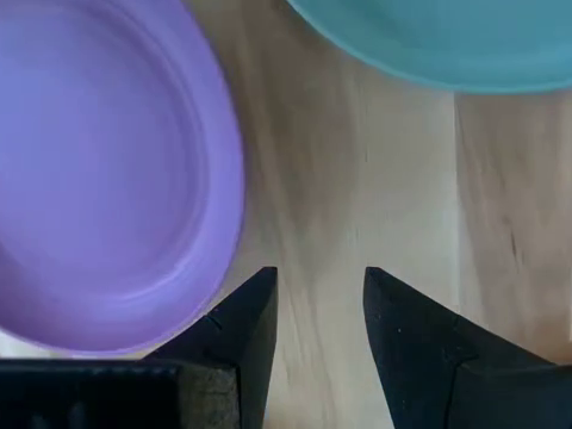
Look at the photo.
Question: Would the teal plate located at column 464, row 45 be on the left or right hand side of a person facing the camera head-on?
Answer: left

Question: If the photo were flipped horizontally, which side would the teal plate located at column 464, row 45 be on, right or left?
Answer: left

